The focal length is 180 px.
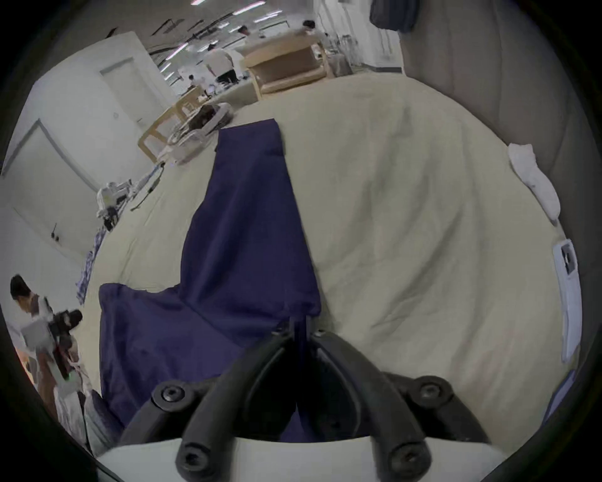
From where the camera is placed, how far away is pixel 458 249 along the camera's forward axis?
14.3 cm

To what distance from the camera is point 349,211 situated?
189 millimetres

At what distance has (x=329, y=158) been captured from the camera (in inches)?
9.55

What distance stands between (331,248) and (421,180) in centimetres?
15.7

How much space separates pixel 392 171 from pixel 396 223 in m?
0.087

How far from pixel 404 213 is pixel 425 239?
0.039 meters

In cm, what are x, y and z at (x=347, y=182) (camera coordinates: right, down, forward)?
(5.8, -7.5, 21.2)

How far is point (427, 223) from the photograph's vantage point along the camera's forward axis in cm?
16.5

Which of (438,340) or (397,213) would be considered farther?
(397,213)

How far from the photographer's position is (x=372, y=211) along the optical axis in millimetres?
188

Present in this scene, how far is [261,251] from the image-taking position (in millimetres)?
170

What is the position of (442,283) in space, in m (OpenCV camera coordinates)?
(0.137, 0.040, 0.135)

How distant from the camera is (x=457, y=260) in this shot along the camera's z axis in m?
0.138

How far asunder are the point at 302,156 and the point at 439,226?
0.699 ft

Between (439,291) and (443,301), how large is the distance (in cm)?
1.0

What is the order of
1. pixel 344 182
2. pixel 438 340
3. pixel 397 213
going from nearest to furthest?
pixel 438 340 < pixel 397 213 < pixel 344 182

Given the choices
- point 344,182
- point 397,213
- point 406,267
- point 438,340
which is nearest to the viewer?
point 438,340

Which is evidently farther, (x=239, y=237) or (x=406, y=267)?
(x=239, y=237)

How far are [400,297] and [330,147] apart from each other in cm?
23.5

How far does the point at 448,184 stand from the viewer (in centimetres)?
18.3

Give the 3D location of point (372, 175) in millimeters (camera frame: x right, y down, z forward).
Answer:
(92, -86, 209)

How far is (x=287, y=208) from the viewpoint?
0.629ft

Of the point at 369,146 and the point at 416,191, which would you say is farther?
the point at 369,146
